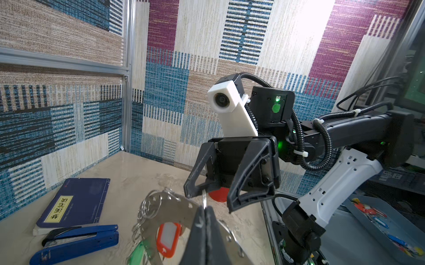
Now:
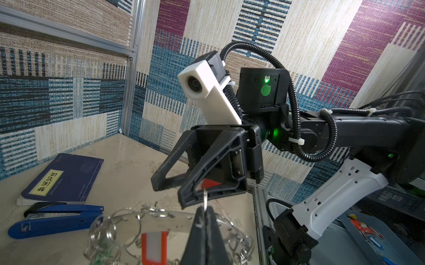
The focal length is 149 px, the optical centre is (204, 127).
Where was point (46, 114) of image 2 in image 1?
[51, 142]
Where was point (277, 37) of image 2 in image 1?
[262, 41]
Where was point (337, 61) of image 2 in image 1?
[320, 57]
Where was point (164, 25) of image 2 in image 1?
[154, 42]
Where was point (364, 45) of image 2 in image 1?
[342, 39]
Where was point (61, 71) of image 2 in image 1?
[62, 99]
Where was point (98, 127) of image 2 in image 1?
[100, 148]
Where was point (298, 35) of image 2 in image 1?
[282, 37]
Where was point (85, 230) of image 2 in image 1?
[104, 250]
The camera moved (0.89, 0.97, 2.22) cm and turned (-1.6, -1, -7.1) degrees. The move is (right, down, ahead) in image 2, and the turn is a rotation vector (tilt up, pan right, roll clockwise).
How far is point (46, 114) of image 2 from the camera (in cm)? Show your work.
Same point in image 1: (51, 142)
Lens distortion: small
With the camera's turn undone = (51, 142) rotated by (1.6, 1, 7.1) degrees = (56, 119)
Shift in x = 56 - 46 = 10 px
Pixels from centre = 56 - 204 = -148 px
Depth = (focal length * move right - pixels from centre * move ahead) / shift = (149 * 0.89 - (-148) * 2.22) / 10 = (132.61 - (-328.56)) / 10 = 461.17 / 10 = 46.1 cm
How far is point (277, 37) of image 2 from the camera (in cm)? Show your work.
Same point in image 1: (262, 41)
Lens distortion: small, but non-square pixels can throw off triangulation
Depth by eye ~ 54.6 cm
